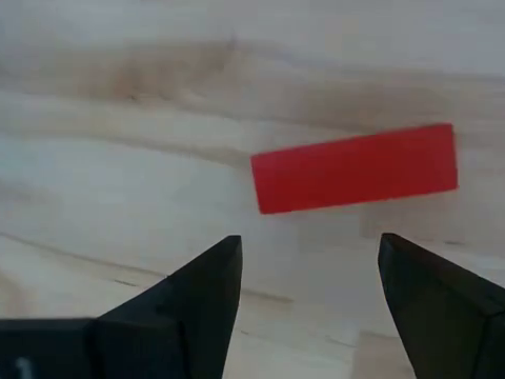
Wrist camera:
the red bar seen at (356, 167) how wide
1 inch
